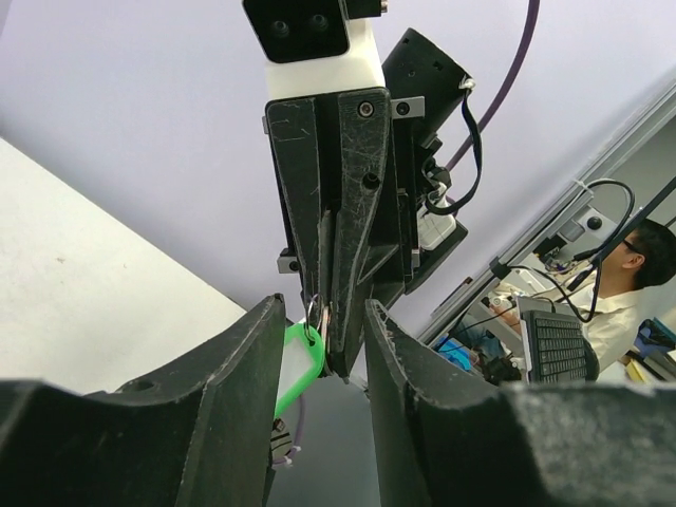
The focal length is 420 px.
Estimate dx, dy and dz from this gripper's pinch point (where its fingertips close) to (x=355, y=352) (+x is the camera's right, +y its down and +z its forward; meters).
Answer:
(0.013, 0.020, 0.015)

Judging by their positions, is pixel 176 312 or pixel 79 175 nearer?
pixel 176 312

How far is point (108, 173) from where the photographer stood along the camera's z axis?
2.815ft

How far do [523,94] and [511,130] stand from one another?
58mm

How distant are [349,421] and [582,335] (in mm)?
522

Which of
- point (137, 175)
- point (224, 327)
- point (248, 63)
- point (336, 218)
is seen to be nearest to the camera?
point (336, 218)

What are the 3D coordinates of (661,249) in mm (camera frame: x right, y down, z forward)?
(1055, -28, 1329)

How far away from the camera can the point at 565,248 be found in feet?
2.457

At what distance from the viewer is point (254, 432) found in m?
0.099

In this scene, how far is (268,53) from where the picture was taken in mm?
200

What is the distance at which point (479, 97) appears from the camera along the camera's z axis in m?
0.688

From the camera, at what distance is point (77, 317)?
61.4 cm

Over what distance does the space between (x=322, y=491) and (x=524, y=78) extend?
2.429 ft

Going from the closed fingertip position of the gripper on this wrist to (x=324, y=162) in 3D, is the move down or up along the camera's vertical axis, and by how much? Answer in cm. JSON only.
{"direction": "up", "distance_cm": 6.1}

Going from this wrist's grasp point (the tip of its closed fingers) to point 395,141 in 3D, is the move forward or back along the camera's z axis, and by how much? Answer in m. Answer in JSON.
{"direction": "forward", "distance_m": 0.061}

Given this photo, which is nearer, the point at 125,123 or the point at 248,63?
the point at 248,63

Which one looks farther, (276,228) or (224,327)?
(276,228)

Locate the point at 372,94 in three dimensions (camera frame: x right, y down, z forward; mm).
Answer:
(16, -71, 179)

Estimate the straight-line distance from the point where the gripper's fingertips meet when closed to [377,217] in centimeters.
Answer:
7.2

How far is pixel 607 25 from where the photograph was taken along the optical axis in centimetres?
62.8

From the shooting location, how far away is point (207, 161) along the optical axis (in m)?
0.819

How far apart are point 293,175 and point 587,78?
2.244 feet

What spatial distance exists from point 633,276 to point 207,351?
1.673m

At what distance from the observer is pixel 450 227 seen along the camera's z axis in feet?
1.787

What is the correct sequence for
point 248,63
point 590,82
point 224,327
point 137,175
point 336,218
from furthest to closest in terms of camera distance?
point 137,175 > point 224,327 > point 248,63 > point 590,82 > point 336,218

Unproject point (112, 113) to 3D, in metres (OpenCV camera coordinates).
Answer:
(-0.440, -0.285, 0.810)

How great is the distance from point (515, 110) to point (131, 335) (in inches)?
28.57
